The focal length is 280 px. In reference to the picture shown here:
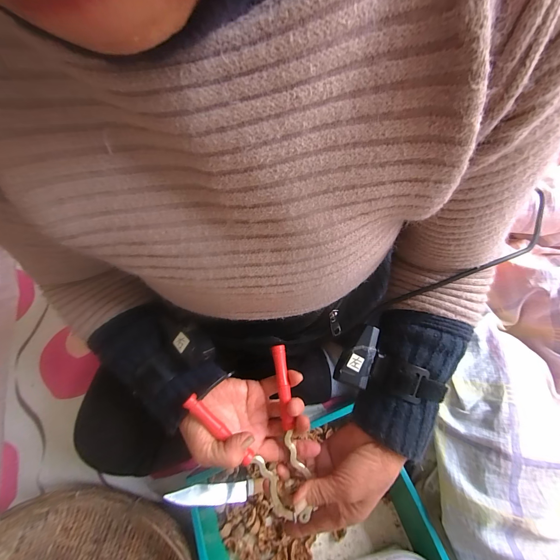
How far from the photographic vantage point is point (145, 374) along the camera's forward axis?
0.972ft

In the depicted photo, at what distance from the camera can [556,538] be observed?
12.86 inches

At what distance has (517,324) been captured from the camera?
47.2 cm

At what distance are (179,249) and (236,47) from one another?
11.7cm

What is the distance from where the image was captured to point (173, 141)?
0.479 ft

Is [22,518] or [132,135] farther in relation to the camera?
[22,518]

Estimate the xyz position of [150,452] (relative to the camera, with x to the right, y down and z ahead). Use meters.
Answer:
(-0.164, 0.218, 0.349)

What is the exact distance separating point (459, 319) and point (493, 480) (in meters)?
0.230

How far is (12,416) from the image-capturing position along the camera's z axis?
50.7 cm

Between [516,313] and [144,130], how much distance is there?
582 millimetres

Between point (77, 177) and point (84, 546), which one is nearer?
point (77, 177)

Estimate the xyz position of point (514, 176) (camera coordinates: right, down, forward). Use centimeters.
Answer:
(15.1, -6.7, 17.7)

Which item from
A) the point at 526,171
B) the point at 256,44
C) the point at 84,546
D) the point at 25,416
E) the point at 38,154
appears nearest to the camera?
the point at 256,44

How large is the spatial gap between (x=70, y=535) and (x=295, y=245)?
1.922 ft

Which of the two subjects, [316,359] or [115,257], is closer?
[115,257]

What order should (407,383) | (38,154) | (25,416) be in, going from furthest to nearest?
(25,416), (407,383), (38,154)

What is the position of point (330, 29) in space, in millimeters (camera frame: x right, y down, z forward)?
(21, -104, 115)

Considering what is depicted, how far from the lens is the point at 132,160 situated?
159 mm

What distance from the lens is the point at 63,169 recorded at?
6.12 inches

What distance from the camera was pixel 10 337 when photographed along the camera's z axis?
0.560 meters

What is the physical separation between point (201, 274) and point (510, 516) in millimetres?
446

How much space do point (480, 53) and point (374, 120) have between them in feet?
0.149

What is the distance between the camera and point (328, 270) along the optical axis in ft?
0.663
